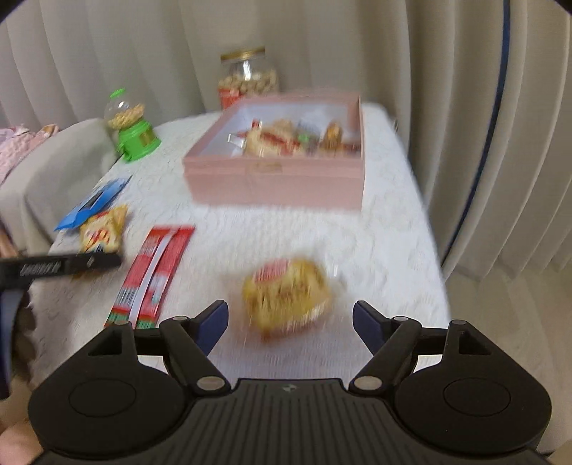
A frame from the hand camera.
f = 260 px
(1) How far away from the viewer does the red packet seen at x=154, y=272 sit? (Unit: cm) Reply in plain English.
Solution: The estimated depth of the red packet seen at x=154, y=272 from the camera is 25.6 cm.
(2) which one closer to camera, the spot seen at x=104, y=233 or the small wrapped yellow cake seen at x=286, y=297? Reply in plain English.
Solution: In the depth comparison of the spot seen at x=104, y=233 and the small wrapped yellow cake seen at x=286, y=297, the closer one is the small wrapped yellow cake.
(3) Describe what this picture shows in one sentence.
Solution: A black two-fingered gripper is over a white table that holds an open pink box with items inside, several colourful packets, a green container and a lidded jar.
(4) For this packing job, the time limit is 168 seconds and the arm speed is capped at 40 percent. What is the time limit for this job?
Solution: The time limit is 168 seconds.
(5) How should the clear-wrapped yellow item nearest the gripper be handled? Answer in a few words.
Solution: Grip it gently, without squashing it.
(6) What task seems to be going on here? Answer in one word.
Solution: Packing
